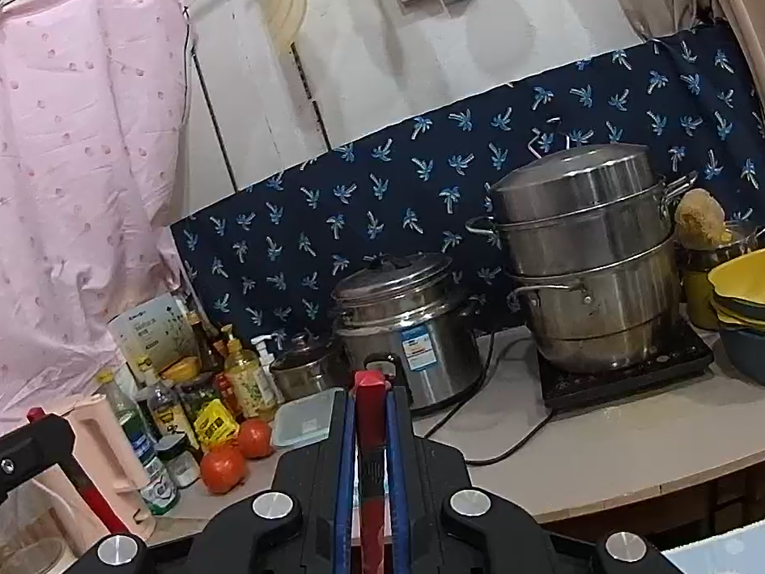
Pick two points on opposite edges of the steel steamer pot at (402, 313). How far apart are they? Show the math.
True size ≈ 23.7 cm
Opposite edges: (349, 361), (470, 306)
Size in pixels = √((470 − 349)² + (361 − 306)²) = 133 px
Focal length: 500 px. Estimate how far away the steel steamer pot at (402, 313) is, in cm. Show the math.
Distance from the camera = focal length × true size / size in pixels = 500 × 23.7 / 133 = 89.1 cm
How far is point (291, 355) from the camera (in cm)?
112.9
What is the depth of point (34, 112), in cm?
87.3
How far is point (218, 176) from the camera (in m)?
1.287
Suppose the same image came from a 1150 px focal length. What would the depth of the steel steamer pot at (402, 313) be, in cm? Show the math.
Distance from the camera = focal length × true size / size in pixels = 1150 × 23.7 / 133 = 204.9 cm
